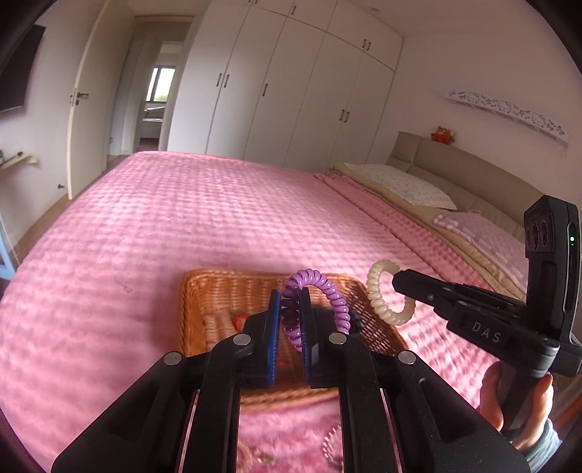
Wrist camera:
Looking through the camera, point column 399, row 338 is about 27.4cm away.
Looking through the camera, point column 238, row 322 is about 28.8cm away.
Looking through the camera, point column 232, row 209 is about 61.8cm away.
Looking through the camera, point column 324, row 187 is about 120.5cm away.
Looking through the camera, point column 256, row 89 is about 161.2cm away.
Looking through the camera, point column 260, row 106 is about 171.7cm away.
